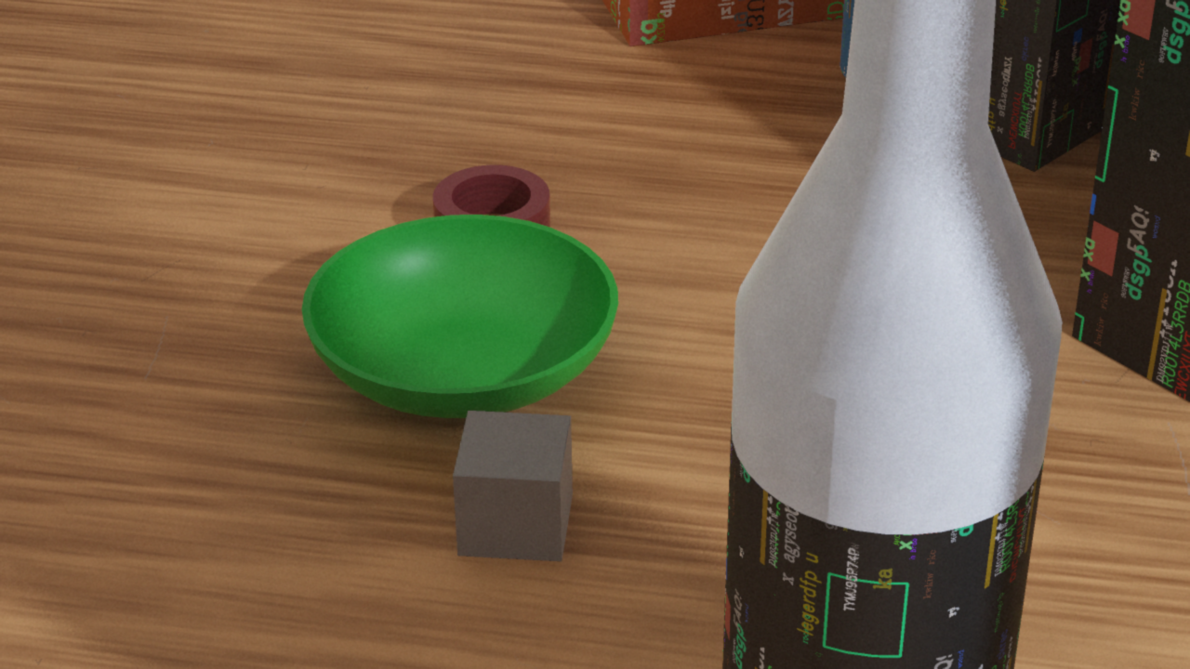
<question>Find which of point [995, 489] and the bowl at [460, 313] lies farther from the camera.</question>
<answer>The bowl at [460, 313].</answer>
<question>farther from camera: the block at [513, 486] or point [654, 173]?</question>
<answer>Point [654, 173].</answer>
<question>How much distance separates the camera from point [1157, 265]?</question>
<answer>77.0 centimetres.</answer>
